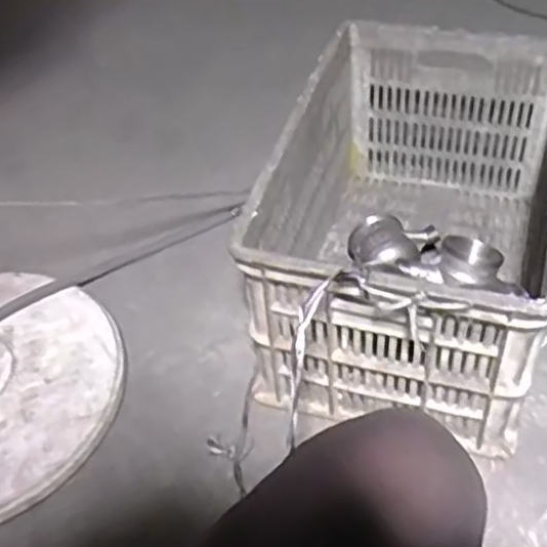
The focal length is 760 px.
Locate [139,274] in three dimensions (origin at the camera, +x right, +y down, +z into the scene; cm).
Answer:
(-18.5, 0.1, 105.7)

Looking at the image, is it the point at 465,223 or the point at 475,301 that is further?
the point at 465,223

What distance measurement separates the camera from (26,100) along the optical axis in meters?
1.314

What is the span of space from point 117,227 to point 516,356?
2.037 ft

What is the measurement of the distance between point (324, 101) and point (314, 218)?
0.524ft

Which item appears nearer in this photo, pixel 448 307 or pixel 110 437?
pixel 448 307

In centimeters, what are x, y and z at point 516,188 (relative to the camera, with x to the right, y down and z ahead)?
(34.4, -12.0, 107.4)

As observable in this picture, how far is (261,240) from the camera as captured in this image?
0.792m

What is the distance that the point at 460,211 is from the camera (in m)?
1.088

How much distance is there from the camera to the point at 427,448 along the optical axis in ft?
1.297

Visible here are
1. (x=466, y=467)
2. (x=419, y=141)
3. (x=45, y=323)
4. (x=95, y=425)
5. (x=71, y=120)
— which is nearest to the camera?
(x=466, y=467)

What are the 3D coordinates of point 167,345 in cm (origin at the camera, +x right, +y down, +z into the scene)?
(-13.7, 9.3, 98.6)

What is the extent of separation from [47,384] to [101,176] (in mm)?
542

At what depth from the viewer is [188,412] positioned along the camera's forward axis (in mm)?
912

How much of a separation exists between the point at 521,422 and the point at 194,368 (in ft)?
1.299

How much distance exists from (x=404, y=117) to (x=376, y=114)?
0.039 metres

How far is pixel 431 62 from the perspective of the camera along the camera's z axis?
39.73 inches

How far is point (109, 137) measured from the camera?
1.377 metres

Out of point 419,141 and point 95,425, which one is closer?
point 95,425

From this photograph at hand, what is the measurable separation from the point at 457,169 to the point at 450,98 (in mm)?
112

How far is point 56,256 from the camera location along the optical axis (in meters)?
1.108

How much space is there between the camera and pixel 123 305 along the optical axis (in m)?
1.031

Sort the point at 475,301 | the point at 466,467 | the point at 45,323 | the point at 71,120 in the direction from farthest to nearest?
the point at 71,120
the point at 45,323
the point at 475,301
the point at 466,467
